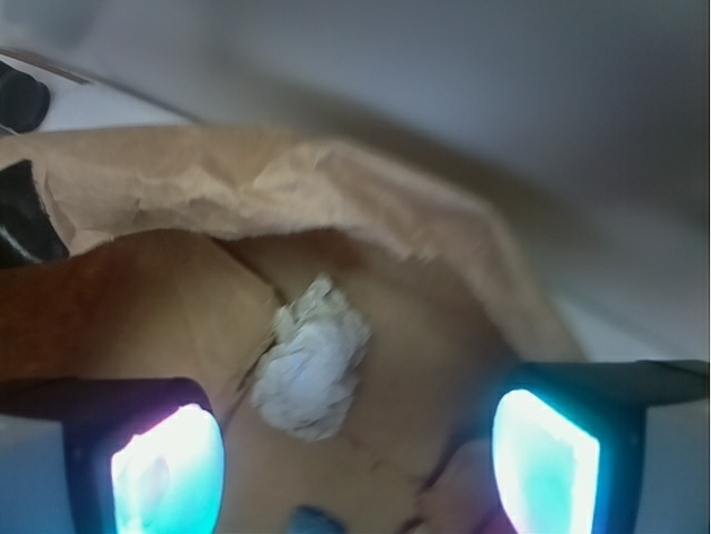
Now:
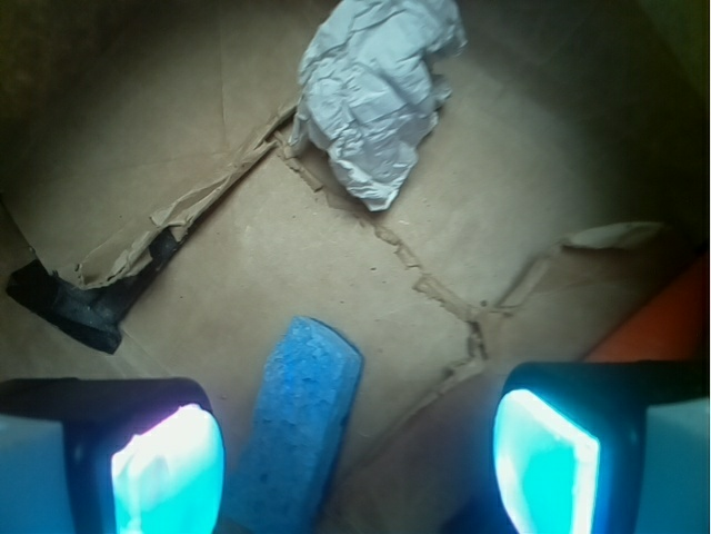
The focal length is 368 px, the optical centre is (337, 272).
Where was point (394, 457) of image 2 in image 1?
out of view
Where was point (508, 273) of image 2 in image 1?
[440, 448]
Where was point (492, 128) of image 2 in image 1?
[408, 338]
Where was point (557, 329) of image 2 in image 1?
[479, 491]
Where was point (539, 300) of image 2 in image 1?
[463, 474]
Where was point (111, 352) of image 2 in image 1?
out of view
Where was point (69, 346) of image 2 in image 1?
out of view
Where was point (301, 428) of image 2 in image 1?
out of view
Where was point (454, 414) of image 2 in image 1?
out of view
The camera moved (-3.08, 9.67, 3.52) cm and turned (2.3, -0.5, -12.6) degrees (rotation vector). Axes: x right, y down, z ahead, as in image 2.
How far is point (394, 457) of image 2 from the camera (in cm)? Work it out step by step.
Match in image 1: out of view, so can't triangulate
Depth by eye ≈ 11.9 cm
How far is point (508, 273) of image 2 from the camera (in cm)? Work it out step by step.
Match in image 1: (440, 448)
Lens distortion: small
Corrected for the turn = (440, 448) rotated by (-2.3, 0.5, 12.6) degrees = (402, 486)
Disparity in y = 486 − 273 = 213 px
Pixels from centre = 486 − 272 = 214 px
Depth = (focal length × move down − pixels from centre × move ahead) / disparity = (368 × 9.67 − 214 × 3.52) / 213 = (3558.56 − 753.28) / 213 = 2805.28 / 213 = 13.2 cm
